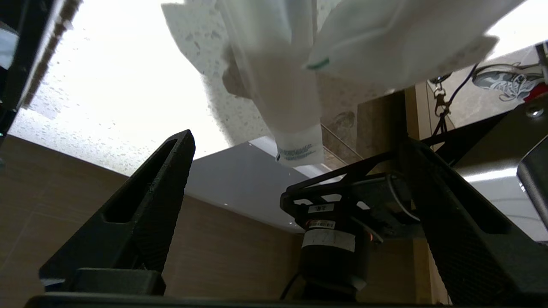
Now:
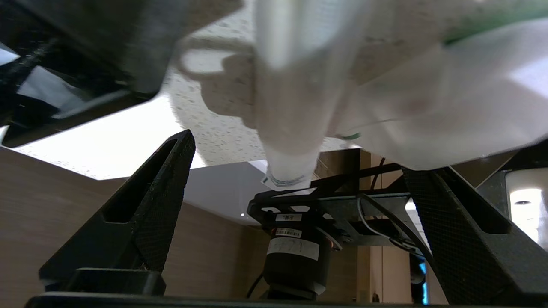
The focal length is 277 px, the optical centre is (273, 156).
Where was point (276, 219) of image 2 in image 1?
[309, 211]
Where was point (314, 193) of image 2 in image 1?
[343, 180]
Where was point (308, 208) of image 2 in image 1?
[340, 196]
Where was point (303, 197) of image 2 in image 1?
[333, 185]
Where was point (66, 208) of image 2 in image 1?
hidden
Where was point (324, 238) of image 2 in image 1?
[363, 231]
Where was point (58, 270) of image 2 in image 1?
on the gripper
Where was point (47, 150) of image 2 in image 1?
[88, 149]
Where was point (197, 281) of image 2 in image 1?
[249, 290]
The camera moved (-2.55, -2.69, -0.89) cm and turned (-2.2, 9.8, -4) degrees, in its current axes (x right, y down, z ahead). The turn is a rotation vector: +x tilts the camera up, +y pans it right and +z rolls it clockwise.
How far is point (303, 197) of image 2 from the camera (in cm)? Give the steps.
In image 1: (333, 185)
Lens distortion: small
Without the rotation = (333, 185) rotated by (2.2, -9.8, 4) degrees = (283, 176)
Shift in y = 176 - 197 = -21 px
Pixels from centre = 176 - 156 = 20 px
Depth = (focal length * move down - pixels from centre * move ahead) / shift = (277 * (-2.69) - 20 * (-0.89)) / (-21) = (-745.13 - (-17.8)) / (-21) = -727.33 / (-21) = 34.6 cm
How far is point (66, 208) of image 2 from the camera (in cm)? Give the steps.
In image 1: hidden, so can't triangulate
Estimated depth: about 116.8 cm
